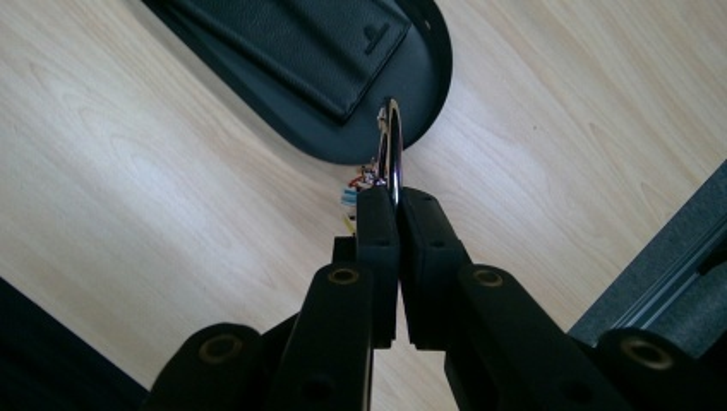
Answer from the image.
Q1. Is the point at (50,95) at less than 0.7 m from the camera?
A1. yes

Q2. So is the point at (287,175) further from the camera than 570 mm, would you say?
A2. no

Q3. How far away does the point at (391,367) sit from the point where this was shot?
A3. ~32.9 cm

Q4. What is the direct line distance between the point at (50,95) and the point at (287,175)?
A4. ~18.9 cm

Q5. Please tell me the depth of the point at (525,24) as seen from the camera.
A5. ~31.7 cm

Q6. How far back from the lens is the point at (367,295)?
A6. ~6.8 cm

